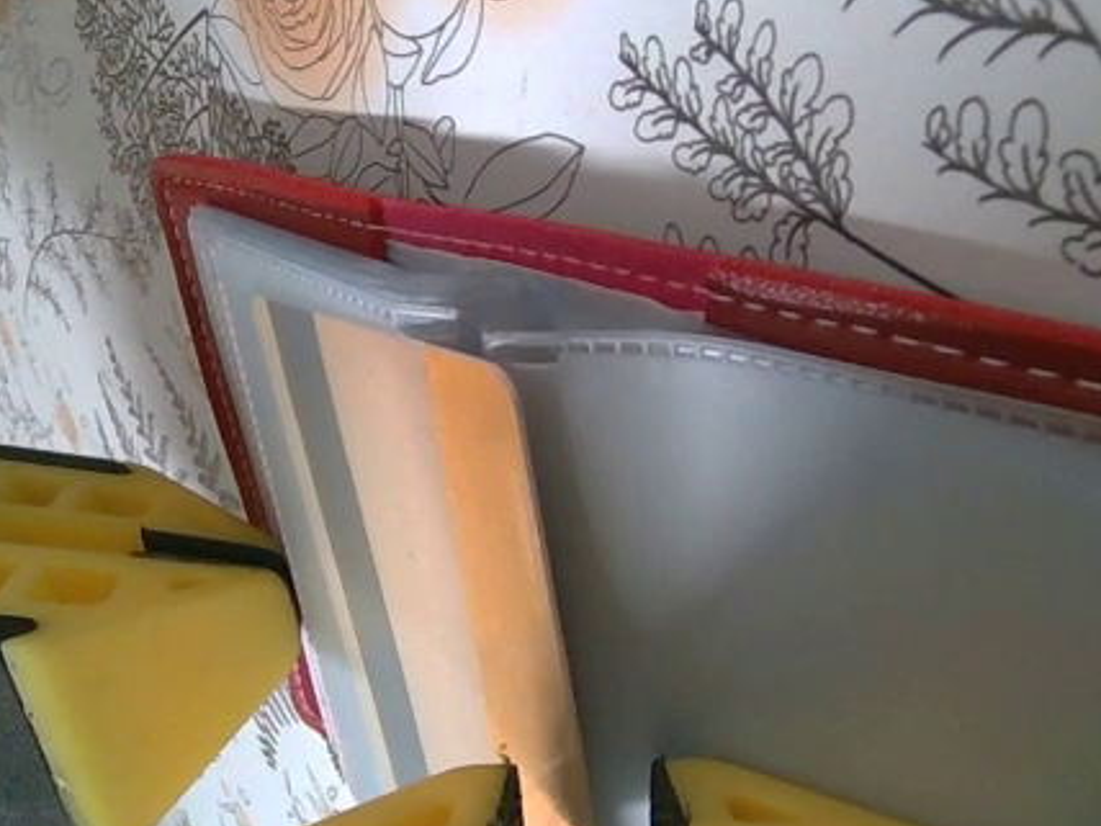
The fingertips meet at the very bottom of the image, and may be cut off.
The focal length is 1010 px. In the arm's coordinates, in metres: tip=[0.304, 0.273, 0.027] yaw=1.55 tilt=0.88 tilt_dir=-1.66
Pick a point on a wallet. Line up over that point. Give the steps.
Wallet: at (1017, 585)
Spot straight below the gripper: (651, 767)
Error right in the picture ≈ 0.032 m
Error up in the picture ≈ 0.034 m
Picture right, in the arm's axes = (cos(yaw), sin(yaw)) = (cos(1.55), sin(1.55)) = (0.021, 1.000)
Picture up, in the arm's axes = (-sin(yaw), cos(yaw)) = (-1.000, 0.021)
Move = error right * picture right + error up * picture up = 0.032 * (0.021, 1.000) + 0.034 * (-1.000, 0.021) = (-0.033, 0.033) m
Goal = tip + move = (0.304, 0.273) + (-0.033, 0.033) = (0.271, 0.306) m
Distance to move = sqrt((-0.033)^2 + 0.033^2) = 0.047 m
Lined up before the move (within 0.02 m)? 0.047 >= 0.02, so no
